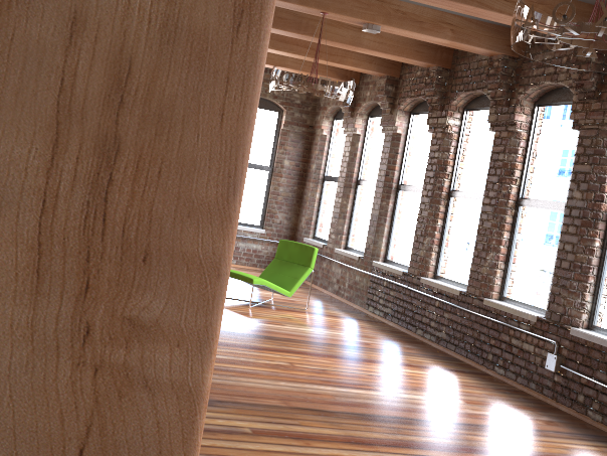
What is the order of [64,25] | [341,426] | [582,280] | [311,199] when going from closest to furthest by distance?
[64,25], [341,426], [582,280], [311,199]

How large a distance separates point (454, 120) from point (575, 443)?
480 centimetres

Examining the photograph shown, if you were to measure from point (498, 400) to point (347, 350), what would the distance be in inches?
65.4

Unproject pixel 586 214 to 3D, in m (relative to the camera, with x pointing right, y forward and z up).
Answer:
(2.42, 7.64, 0.11)

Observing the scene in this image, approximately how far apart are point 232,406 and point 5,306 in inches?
206

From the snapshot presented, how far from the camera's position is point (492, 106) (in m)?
9.22

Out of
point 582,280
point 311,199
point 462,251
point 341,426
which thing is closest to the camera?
point 341,426

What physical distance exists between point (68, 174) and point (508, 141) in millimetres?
8715

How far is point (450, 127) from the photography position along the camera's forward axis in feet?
33.8

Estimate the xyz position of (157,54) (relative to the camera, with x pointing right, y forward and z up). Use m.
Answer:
(-0.11, 0.64, 0.13)

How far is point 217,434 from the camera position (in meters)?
5.06

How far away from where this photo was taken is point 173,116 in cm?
65

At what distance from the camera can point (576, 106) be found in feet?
26.0

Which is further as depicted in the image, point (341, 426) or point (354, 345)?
point (354, 345)

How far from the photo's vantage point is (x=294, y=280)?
1077 cm

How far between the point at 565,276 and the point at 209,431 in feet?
13.0

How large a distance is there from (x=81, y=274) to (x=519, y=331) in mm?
8029

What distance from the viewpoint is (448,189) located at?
10354 mm

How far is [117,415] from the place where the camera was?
0.66 m

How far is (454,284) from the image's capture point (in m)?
9.91

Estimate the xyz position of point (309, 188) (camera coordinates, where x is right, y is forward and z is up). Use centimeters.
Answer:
(9, 1473, 65)

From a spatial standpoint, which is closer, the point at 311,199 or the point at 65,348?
the point at 65,348

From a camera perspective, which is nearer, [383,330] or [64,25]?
[64,25]
